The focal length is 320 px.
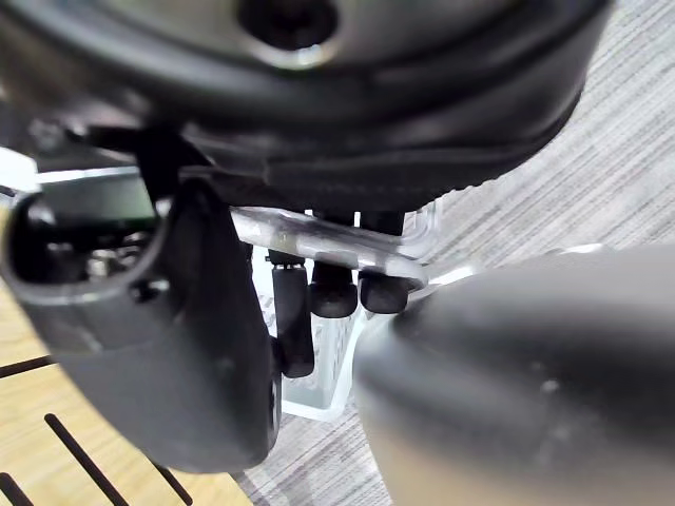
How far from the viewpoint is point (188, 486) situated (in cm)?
51.2

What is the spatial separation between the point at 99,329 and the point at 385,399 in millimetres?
94

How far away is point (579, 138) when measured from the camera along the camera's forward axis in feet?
2.068

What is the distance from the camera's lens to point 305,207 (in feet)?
0.235

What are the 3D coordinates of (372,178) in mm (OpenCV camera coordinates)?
(6, -15, 60)

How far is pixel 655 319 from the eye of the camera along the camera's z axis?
89 mm

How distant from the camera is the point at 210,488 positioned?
541 millimetres

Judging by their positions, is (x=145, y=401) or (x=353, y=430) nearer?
(x=145, y=401)

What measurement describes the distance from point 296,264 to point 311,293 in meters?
0.012

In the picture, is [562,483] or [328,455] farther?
[328,455]

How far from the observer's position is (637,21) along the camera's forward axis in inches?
23.57

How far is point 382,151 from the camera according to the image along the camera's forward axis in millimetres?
55

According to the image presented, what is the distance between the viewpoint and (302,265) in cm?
11.4

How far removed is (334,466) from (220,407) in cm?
77.6

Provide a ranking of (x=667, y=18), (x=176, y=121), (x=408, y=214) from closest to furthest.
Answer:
(x=176, y=121) → (x=408, y=214) → (x=667, y=18)

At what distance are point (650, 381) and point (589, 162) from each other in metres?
0.730

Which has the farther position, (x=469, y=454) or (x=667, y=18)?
(x=667, y=18)

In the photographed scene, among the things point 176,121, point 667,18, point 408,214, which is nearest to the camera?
point 176,121

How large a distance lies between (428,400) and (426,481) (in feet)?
0.072

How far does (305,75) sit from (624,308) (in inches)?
4.49

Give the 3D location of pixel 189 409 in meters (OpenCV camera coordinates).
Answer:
(-0.033, 0.032, 0.068)

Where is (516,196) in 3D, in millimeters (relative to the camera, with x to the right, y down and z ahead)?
(356, -125, 654)

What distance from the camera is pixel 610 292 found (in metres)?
0.107
